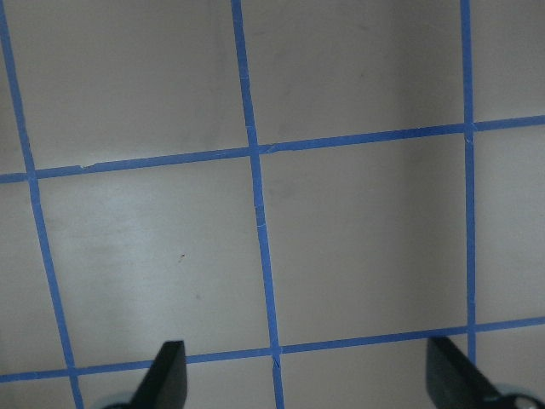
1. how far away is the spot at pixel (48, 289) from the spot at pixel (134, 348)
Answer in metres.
approximately 0.12 metres
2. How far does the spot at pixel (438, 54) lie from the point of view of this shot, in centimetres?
approximately 42 centimetres
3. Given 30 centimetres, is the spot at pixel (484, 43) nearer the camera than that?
no
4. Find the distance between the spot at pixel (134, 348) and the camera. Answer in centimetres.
approximately 47 centimetres
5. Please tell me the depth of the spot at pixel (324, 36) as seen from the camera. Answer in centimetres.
approximately 42 centimetres
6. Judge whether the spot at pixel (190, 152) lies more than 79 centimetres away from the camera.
no
